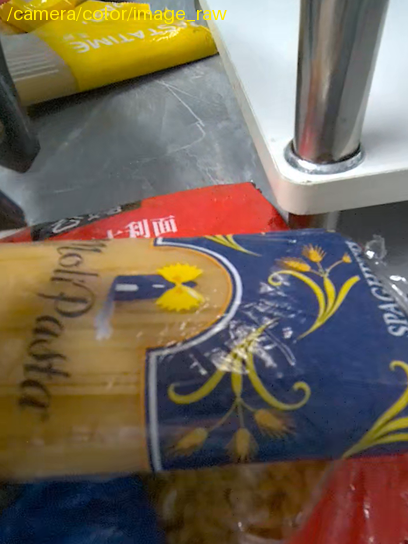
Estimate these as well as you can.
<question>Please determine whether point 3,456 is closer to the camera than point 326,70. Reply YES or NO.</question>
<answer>YES</answer>
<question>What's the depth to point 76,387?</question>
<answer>8.0 centimetres</answer>
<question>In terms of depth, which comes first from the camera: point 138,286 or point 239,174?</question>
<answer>point 138,286</answer>
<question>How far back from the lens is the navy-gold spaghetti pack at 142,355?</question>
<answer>8.6 centimetres</answer>
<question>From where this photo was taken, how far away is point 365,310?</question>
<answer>10.1 centimetres</answer>
